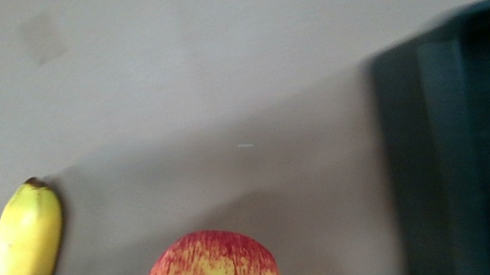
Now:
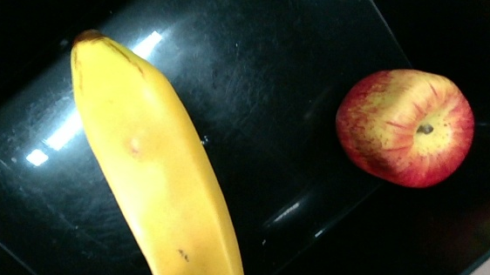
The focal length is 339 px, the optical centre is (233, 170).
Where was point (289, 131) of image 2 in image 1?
out of view
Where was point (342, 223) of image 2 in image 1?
out of view
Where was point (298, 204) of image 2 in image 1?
out of view
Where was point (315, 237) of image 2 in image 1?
out of view
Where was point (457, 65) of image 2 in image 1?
out of view
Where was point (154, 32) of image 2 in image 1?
out of view
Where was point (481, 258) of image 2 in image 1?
out of view
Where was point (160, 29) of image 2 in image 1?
out of view
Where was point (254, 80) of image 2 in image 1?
out of view
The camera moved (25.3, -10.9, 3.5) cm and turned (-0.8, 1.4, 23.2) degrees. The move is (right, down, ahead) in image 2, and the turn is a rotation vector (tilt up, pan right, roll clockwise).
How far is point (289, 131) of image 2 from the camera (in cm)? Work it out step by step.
Match in image 1: out of view, so can't triangulate
Depth ≈ 23.9 cm
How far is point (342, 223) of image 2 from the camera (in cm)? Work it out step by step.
Match in image 1: out of view, so can't triangulate
Depth ≈ 25.4 cm
